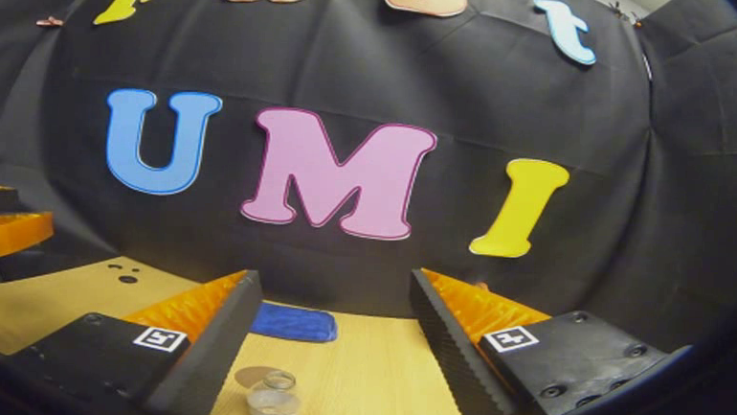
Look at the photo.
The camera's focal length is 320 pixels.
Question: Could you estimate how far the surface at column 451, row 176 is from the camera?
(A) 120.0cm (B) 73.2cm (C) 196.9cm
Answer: (B) 73.2cm

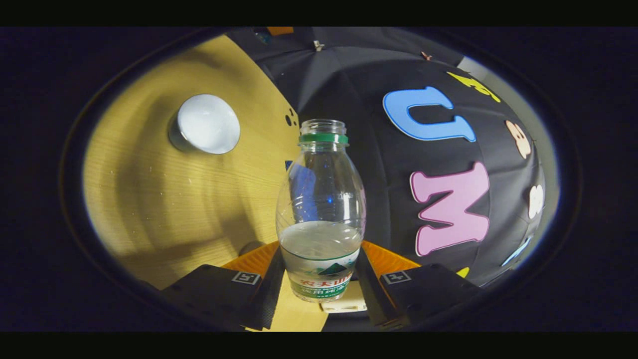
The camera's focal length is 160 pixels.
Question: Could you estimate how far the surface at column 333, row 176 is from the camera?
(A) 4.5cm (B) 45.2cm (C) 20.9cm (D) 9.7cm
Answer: (D) 9.7cm

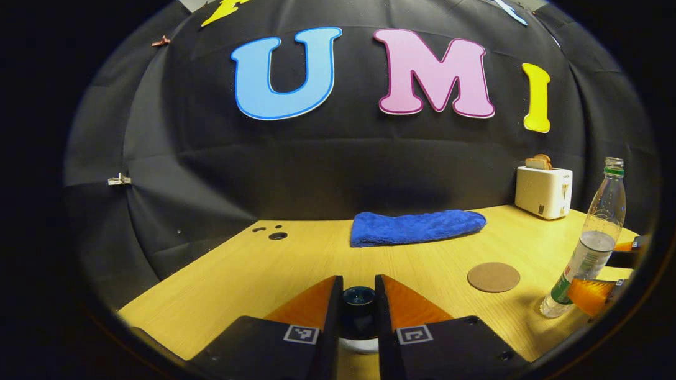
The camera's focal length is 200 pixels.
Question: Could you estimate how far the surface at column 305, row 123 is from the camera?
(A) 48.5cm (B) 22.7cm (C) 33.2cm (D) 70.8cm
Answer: (A) 48.5cm

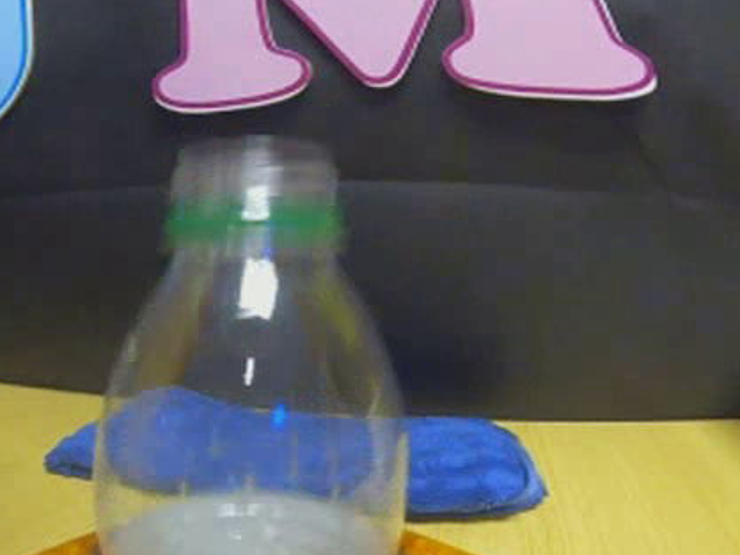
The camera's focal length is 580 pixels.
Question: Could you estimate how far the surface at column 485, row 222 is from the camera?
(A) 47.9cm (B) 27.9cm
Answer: (A) 47.9cm

